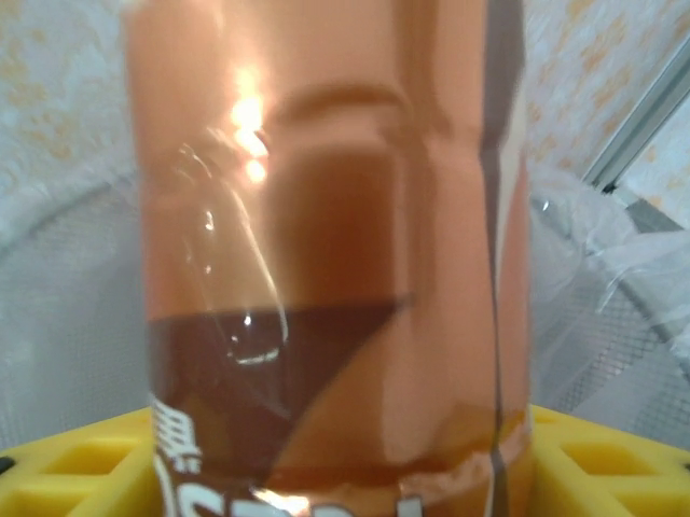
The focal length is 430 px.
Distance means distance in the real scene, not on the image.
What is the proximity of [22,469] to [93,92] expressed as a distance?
0.162 meters

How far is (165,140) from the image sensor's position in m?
0.062

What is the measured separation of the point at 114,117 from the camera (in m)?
0.189

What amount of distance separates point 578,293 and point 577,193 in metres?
0.040

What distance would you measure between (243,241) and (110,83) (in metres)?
0.164

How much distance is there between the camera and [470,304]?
0.061m

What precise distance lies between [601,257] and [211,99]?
0.510ft

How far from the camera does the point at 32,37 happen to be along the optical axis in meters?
0.152

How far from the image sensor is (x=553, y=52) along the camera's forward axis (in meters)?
0.337

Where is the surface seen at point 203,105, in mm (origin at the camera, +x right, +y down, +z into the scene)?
(-19, -22, 60)

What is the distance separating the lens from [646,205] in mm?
574

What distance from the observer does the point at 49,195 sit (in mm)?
154

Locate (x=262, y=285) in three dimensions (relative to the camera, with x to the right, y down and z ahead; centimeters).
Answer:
(-1.0, 0.3, 5.5)

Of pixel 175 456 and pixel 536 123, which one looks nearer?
pixel 175 456

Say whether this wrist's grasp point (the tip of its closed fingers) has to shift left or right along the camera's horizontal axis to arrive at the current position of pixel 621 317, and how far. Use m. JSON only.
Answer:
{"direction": "right", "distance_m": 0.103}

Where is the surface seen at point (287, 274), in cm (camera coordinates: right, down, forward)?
(-0.7, 0.2, 5.5)

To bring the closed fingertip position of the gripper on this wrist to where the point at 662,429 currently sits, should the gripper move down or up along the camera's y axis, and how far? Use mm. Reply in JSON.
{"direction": "down", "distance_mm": 23}

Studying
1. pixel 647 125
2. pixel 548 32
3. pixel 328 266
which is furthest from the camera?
pixel 647 125

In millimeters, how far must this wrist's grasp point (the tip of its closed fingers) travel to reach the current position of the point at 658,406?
121

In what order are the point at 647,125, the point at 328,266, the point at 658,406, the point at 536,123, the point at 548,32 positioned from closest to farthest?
the point at 328,266, the point at 658,406, the point at 548,32, the point at 536,123, the point at 647,125

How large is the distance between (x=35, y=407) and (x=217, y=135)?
0.166 m

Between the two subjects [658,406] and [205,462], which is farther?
[658,406]

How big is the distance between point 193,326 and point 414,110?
0.043 meters

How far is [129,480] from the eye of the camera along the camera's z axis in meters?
0.060

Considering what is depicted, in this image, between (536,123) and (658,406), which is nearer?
(658,406)

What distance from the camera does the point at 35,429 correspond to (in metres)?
0.165

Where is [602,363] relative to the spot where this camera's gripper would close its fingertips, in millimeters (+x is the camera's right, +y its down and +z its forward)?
(102, 6, 71)
